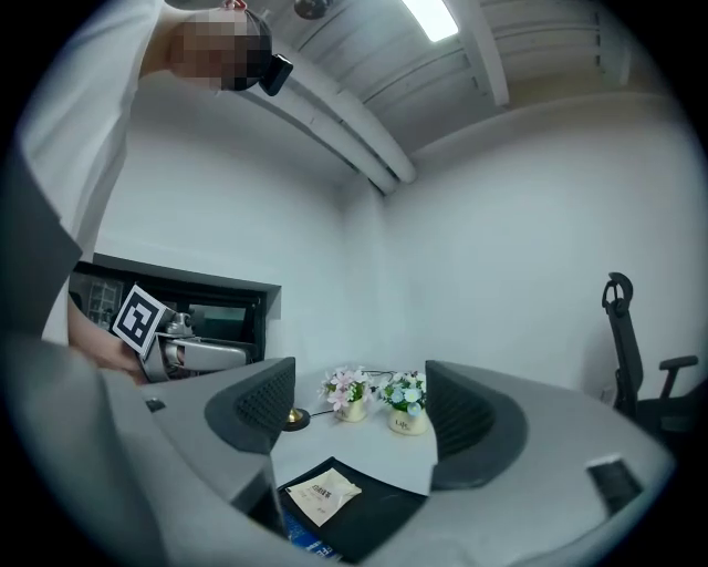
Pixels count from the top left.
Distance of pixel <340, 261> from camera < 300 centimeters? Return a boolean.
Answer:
true
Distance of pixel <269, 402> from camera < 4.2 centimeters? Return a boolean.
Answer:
false
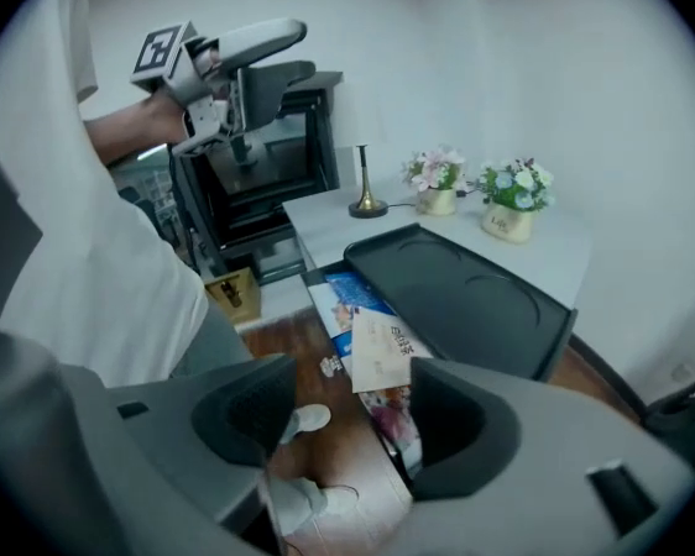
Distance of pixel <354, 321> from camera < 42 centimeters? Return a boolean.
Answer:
true
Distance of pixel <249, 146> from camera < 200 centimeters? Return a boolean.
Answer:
true
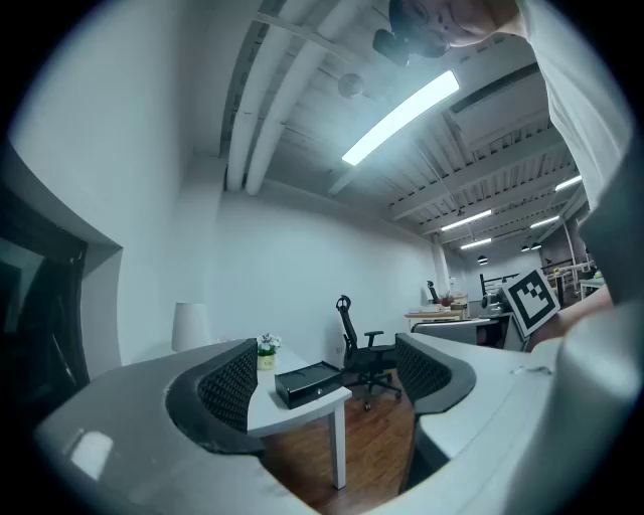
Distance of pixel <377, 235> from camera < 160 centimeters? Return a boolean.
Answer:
false
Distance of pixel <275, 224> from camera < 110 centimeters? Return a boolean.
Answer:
false
